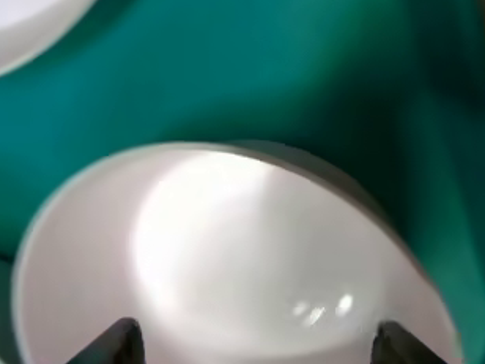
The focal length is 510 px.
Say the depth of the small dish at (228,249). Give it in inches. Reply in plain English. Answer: The small dish at (228,249) sits about 6.7 inches away.
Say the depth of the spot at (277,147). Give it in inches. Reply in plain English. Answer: The spot at (277,147) sits about 6.1 inches away.
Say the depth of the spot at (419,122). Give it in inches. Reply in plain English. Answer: The spot at (419,122) sits about 5.6 inches away.
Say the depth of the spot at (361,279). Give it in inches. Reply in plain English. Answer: The spot at (361,279) sits about 6.3 inches away.
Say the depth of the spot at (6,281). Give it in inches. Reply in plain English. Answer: The spot at (6,281) sits about 7.5 inches away.
